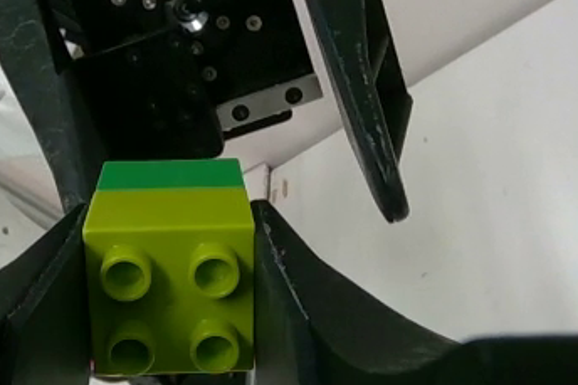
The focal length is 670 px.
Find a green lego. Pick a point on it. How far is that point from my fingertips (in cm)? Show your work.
Where the fingertips would meet: pixel (176, 215), depth ≈ 14.9 cm
Green lego: pixel (168, 224), depth ≈ 12.2 cm
Ahead = object depth - fingertip depth = 12.2 - 14.9 = -2.7 cm
Right of the fingertips ≈ -0.1 cm
Down from the fingertips ≈ -0.2 cm
Straight-line distance = sqrt(ahead^2 + right^2 + down^2) = sqrt((-2.7)^2 + (-0.1)^2 + (-0.2)^2) = 2.7 cm
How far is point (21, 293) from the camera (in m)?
0.092
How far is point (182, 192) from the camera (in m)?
0.136
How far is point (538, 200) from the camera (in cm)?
53.3
